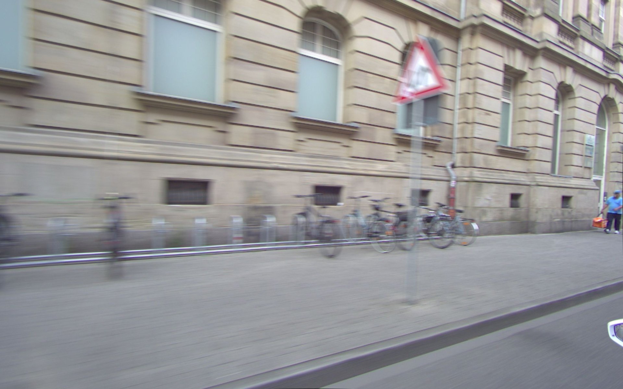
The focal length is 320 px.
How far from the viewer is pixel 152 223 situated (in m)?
5.81

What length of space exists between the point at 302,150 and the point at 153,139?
3370 mm

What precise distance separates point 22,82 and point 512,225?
533 inches

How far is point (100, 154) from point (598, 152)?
821 inches

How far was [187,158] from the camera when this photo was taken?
21.2ft

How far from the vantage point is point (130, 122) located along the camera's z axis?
6.05 meters

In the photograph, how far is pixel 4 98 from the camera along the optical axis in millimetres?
5158

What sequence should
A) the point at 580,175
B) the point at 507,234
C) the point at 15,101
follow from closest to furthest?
the point at 15,101 → the point at 507,234 → the point at 580,175

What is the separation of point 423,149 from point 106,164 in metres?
8.57

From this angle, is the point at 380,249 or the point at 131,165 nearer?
the point at 131,165

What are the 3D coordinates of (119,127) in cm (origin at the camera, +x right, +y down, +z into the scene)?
(-364, -125, 598)

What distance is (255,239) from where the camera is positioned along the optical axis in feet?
23.2

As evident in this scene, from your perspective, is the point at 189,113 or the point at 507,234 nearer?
the point at 189,113

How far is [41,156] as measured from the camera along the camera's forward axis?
206 inches

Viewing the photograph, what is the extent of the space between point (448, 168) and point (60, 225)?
10083mm

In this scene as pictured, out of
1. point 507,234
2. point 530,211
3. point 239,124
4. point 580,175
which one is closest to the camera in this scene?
point 239,124

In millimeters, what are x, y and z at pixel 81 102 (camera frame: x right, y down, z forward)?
(-4137, -1617, 5686)

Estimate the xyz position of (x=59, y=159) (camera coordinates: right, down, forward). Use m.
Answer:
(-4.28, -0.61, 5.37)

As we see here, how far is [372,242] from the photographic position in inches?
285

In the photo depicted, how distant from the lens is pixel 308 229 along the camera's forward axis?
7.45 meters

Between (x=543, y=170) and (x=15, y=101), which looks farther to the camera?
(x=543, y=170)

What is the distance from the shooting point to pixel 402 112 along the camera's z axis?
418 cm

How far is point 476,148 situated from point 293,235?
7.11 m
